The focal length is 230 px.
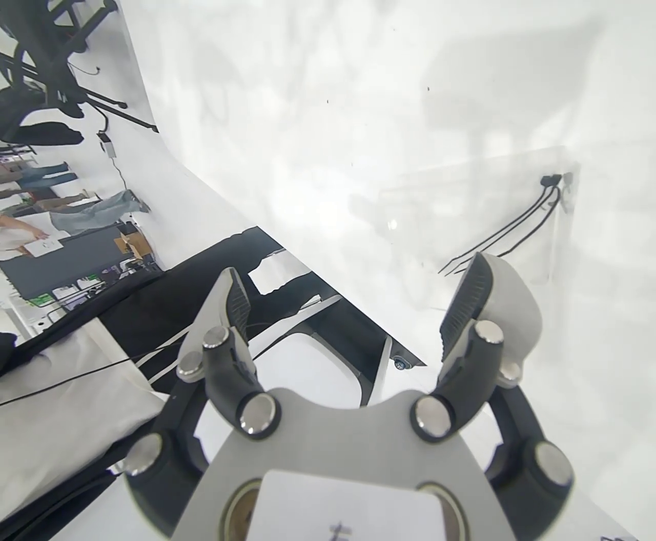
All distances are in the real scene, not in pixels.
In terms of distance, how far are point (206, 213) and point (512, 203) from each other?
2.339 m

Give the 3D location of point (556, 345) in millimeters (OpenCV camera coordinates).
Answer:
(149, 66, 163)

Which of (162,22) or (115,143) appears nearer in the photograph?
(162,22)

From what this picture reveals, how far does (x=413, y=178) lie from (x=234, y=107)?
201 mm

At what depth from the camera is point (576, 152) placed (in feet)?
0.373

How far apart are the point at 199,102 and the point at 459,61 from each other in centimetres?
27.9

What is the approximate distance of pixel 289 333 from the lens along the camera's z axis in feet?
1.332

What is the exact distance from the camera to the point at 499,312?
0.251ft

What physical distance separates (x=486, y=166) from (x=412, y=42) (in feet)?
0.269

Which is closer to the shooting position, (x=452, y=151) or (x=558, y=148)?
(x=558, y=148)

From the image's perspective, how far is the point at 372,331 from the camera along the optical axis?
622mm

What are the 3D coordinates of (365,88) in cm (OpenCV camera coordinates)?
(1.2, -11.1, 15.4)

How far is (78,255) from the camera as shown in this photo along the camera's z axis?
3125 mm

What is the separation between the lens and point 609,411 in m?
0.164

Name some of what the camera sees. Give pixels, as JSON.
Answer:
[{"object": "clear plastic stand", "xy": [512, 169]}]

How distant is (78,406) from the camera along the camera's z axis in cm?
43.0

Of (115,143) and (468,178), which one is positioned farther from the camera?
(115,143)

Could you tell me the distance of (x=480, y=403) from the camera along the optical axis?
2.43 inches
